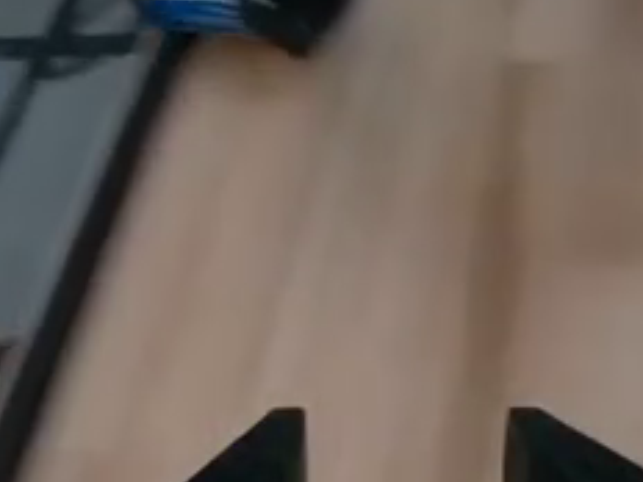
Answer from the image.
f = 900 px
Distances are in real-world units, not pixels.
Pixel x=469, y=281 and pixel x=20, y=475 are 28.6cm apart.
The camera's distance to pixel x=527, y=167 comes out to 54.5cm.
In camera coordinates, pixel x=414, y=306 has a depth of 51.3cm.
From the viewpoint of this photo, pixel x=92, y=139 is 199.0cm away.
Pixel x=624, y=181 appears at a camera distance of 52.0cm.
The depth of pixel x=469, y=281 is 51.2cm.
The Euclidean distance from pixel x=92, y=139 to pixel x=527, y=167 measures 158.3cm.
